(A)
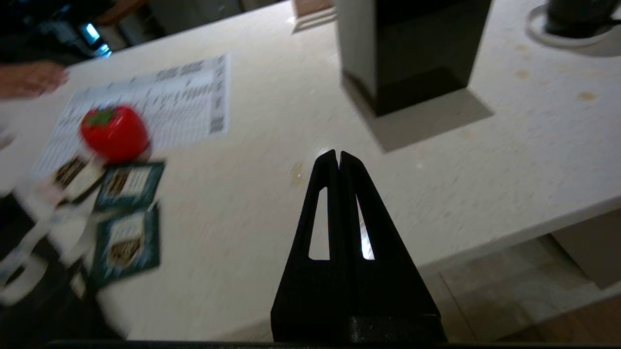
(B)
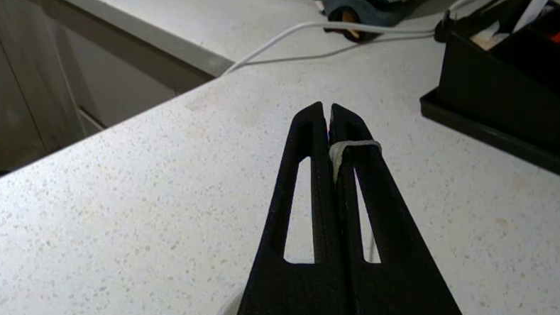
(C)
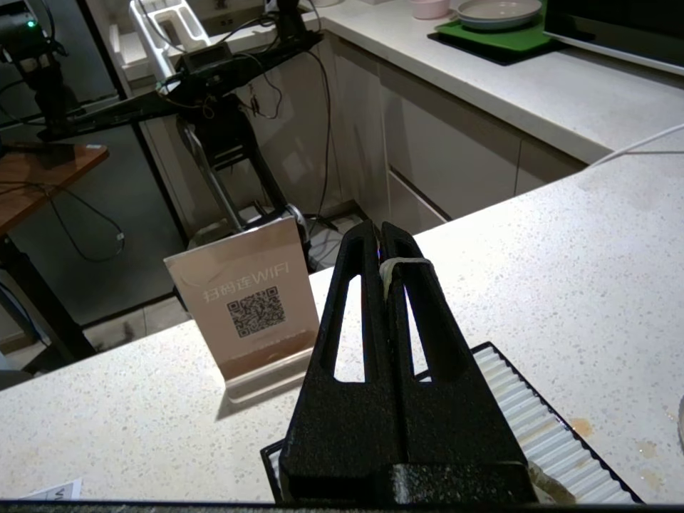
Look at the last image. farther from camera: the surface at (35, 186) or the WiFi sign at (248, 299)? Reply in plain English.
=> From the camera's viewpoint, the farther of the surface at (35, 186) and the WiFi sign at (248, 299) is the surface at (35, 186).
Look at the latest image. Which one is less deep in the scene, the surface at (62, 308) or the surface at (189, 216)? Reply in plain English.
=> Checking the surface at (62, 308) against the surface at (189, 216), the one with less depth is the surface at (62, 308).
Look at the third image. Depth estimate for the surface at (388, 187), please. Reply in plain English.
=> The surface at (388, 187) is at a depth of 1561 mm.
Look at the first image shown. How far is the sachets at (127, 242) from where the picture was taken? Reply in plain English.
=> In camera coordinates, the sachets at (127, 242) have a depth of 326 mm.
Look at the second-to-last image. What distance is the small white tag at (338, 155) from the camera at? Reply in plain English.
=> Looking through the camera, the small white tag at (338, 155) is about 106 mm away.
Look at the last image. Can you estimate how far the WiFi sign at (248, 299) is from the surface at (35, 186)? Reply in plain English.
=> The actual distance between the surface at (35, 186) and the WiFi sign at (248, 299) is close to 783 mm.
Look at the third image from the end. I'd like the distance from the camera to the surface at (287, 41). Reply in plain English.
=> From where the picture was taken, the surface at (287, 41) is about 565 mm away.
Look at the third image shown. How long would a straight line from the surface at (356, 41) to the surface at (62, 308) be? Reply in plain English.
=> Straight-line distance, the surface at (356, 41) to the surface at (62, 308): 1083 mm.
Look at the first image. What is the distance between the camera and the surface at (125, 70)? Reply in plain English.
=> The surface at (125, 70) is at a depth of 600 mm.
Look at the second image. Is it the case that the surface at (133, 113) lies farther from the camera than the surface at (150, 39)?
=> Yes.
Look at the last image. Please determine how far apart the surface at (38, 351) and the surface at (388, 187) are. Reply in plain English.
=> The Euclidean distance from the surface at (38, 351) to the surface at (388, 187) measures 1372 mm.
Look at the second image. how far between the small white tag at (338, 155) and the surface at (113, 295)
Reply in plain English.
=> The direct distance between the small white tag at (338, 155) and the surface at (113, 295) works out to 265 mm.
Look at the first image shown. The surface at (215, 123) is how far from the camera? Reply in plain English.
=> From the look of it, the surface at (215, 123) is 450 mm from the camera.
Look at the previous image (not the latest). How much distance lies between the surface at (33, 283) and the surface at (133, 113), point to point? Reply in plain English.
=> As the crow flies, the surface at (33, 283) to the surface at (133, 113) is 716 mm.
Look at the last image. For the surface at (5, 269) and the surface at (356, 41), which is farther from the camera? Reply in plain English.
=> From the camera's viewpoint, the farther of the surface at (5, 269) and the surface at (356, 41) is the surface at (356, 41).
